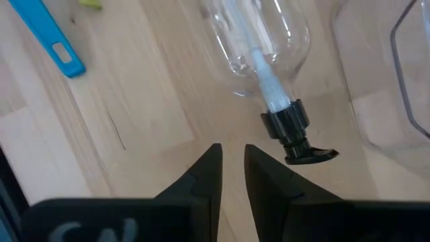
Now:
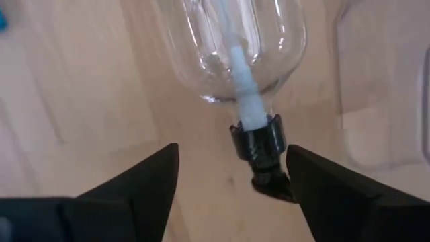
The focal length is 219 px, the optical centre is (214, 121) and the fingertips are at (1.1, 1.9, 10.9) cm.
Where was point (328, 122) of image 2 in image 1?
[341, 108]
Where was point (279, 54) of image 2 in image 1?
[289, 51]
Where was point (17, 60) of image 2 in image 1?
[93, 92]
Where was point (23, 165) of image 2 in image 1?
[101, 168]
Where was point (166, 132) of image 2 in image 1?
[201, 133]
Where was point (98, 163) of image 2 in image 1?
[151, 162]
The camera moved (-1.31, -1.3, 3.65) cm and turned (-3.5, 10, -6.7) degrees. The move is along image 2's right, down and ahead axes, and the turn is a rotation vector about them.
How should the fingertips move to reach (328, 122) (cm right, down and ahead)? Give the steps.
In image 1: (341, 108)
Lens distortion: small
Without the rotation = (341, 108) rotated by (3.5, -10, 6.7) degrees = (296, 108)
Shift in x = 296 - 328 = -32 px
Pixels from centre = 296 - 214 = 82 px
Depth = (focal length · move right - pixels from centre · move ahead) / shift = (219 · (-1.31) - 82 · 3.65) / (-32) = (-286.89 - 299.3) / (-32) = -586.19 / (-32) = 18.3 cm
Right of the camera ≈ 9.7 cm
Down from the camera ≈ 0.1 cm
From the fingertips = (right, down, depth) - fingertips = (9.7, 0.1, 18.3) - (1.1, 1.9, 10.9) = (8.6, -1.8, 7.4) cm
If I closed now, would that point be between the fingertips? no
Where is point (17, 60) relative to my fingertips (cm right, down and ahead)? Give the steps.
In image 1: (93, 92)
Lens distortion: small
Without the rotation = (93, 92) rotated by (3.5, -10, 6.7) degrees = (41, 55)
Shift in x = 41 - 17 = 24 px
Pixels from centre = 41 - 214 = -173 px
Depth = (focal length · move right - pixels from centre · move ahead) / shift = (219 · (-1.31) - (-173) · 3.65) / 24 = (-286.89 - (-631.45)) / 24 = 344.56 / 24 = 14.4 cm
Right of the camera = (x - centre x) · depth / focal length = (17 - 214) · 14.4 / 219 = -13.0 cm
Down from the camera = (y - centre y) · depth / focal length = (60 - 121) · 14.4 / 219 = -4.0 cm
From the fingertips = (right, down, depth) - fingertips = (-13.0, -4.0, 14.4) - (1.1, 1.9, 10.9) = (-14.1, -5.9, 3.5) cm
If I closed now, would that point be between the fingertips? no
